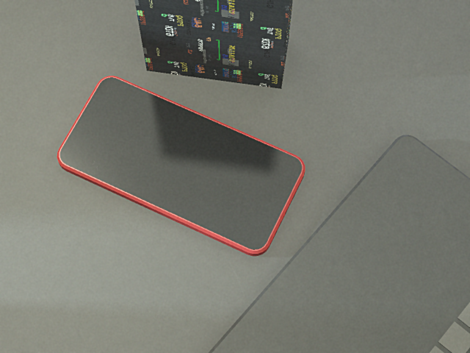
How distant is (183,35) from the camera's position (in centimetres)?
62.7

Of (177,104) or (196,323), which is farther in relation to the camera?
(177,104)

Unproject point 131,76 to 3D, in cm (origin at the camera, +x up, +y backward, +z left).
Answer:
(6.6, -67.8, 6.8)

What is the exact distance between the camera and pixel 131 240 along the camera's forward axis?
636 mm

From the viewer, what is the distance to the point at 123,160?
25.48 inches

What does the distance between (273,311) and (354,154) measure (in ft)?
0.39

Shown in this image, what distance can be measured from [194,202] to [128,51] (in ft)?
0.39

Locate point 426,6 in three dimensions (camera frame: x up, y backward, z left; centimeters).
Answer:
(11.5, -69.8, -13.0)

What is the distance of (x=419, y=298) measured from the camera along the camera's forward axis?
61.0 cm

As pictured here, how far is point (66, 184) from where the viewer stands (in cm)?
65.0

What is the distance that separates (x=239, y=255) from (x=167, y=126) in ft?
0.32

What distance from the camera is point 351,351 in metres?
0.60

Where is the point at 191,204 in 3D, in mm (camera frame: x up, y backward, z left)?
(-18, -636, 27)

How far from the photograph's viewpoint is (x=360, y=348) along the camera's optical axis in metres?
0.60

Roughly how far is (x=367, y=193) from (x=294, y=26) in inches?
5.23

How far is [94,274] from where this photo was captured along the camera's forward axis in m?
0.63

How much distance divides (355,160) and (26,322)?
229 millimetres

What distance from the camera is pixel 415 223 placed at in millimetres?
628

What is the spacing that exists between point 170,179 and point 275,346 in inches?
4.90
